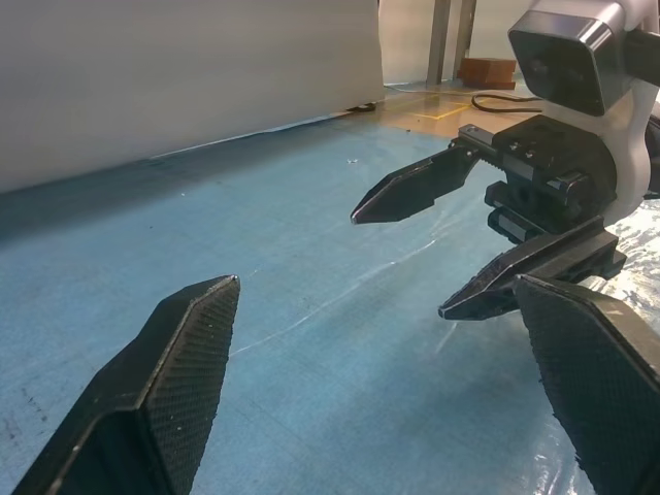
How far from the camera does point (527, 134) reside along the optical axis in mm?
198

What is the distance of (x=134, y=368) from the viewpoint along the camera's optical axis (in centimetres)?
6.6

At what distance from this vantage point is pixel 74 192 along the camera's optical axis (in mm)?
452

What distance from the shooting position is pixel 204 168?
516 mm

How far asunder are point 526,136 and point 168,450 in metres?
0.198

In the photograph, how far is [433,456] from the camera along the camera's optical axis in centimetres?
17.0

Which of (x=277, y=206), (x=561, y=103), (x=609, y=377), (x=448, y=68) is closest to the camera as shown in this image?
(x=609, y=377)

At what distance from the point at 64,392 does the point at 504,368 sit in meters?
0.225

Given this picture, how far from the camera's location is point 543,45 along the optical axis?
15.9cm

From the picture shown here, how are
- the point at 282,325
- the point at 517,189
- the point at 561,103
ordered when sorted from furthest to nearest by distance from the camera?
the point at 282,325 → the point at 517,189 → the point at 561,103

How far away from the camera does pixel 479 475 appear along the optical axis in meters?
0.162

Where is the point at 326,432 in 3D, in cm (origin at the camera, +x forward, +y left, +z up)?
(18.1, 0.2, -8.2)

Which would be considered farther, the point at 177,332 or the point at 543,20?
the point at 543,20

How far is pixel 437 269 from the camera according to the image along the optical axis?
297 mm

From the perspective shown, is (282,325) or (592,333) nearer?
(592,333)

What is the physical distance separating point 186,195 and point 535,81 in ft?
1.169

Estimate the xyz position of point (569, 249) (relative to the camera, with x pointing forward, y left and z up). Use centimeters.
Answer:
(17.0, -9.9, 0.0)

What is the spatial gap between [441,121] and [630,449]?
728mm

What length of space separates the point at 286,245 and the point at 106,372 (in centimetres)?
26.6

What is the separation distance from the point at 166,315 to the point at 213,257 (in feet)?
0.813

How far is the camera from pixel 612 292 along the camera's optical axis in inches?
10.51

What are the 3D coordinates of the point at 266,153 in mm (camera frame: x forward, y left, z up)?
(571, 91, 133)

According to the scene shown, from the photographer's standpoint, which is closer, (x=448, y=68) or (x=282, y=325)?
(x=282, y=325)
